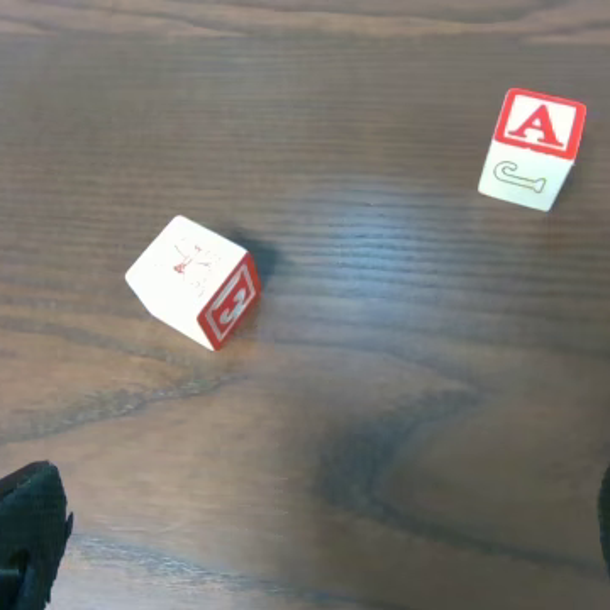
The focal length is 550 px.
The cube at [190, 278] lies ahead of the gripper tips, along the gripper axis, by 9.4 centimetres.
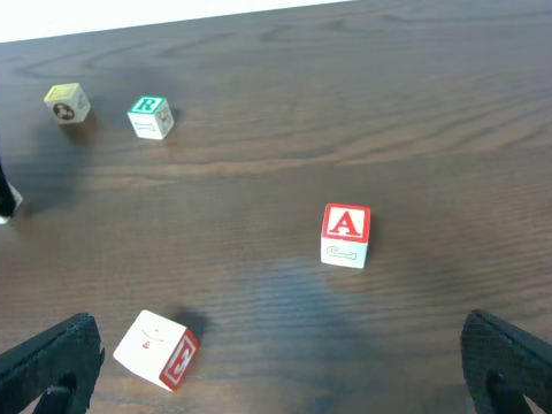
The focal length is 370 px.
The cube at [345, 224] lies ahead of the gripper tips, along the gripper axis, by 14.4 centimetres.
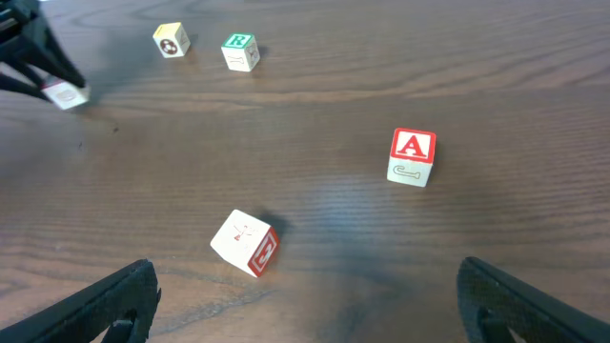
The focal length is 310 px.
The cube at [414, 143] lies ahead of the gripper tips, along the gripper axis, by 14.1 centimetres.
